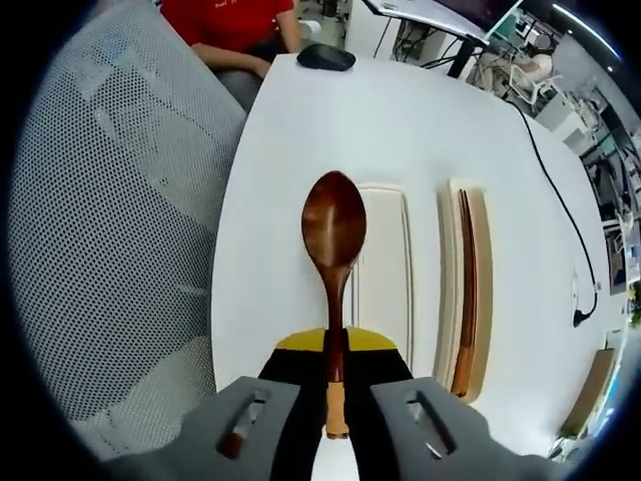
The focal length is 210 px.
1. camera to the surface at [211, 93] distance pls
0.176m, roughly.
2. Estimate the distance that separates the surface at [486, 371] and the surface at [407, 94].
It comes to 0.386m.
3. Depth reading at the surface at [407, 94]?
Around 0.269m.
4. Taking depth into account, what's the distance between the surface at [321, 112] and the surface at [211, 93]?
It comes to 0.142m.
